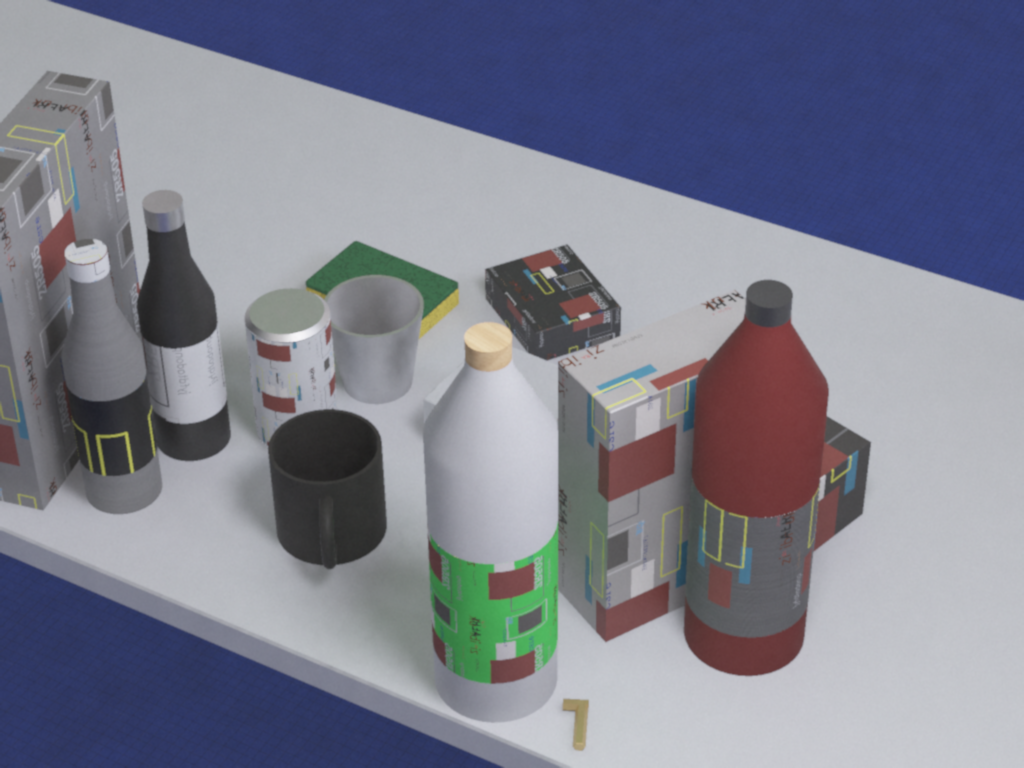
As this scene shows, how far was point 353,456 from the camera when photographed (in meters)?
1.776

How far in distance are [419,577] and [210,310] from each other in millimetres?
259

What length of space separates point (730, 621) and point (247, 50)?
2247 mm

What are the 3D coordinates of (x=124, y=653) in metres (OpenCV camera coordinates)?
(-0.447, 0.311, 2.671)

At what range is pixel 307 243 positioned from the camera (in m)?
2.057

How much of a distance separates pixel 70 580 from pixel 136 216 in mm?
440

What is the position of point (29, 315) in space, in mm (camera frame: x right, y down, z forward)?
(-356, -50, 1704)

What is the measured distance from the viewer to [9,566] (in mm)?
2783

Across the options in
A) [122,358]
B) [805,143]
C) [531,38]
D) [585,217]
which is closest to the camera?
[122,358]

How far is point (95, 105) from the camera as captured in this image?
1741 mm

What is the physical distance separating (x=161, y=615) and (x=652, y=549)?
0.378 metres

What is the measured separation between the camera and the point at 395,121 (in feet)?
7.235

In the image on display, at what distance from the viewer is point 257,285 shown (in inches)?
79.14

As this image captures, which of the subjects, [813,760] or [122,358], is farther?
[122,358]

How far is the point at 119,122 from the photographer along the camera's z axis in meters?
2.209

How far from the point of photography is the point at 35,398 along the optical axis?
5.710 ft

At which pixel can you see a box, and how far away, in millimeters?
[552, 303], 1931 millimeters
